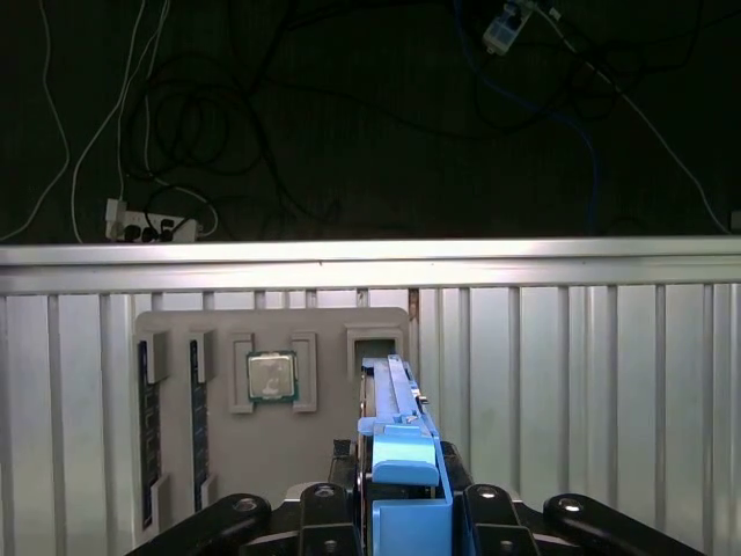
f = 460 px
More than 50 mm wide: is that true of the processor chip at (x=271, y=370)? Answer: no
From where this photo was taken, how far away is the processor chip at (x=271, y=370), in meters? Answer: 0.336 m
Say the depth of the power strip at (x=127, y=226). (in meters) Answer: 1.169 m
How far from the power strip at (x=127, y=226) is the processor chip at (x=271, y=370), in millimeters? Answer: 1021 mm
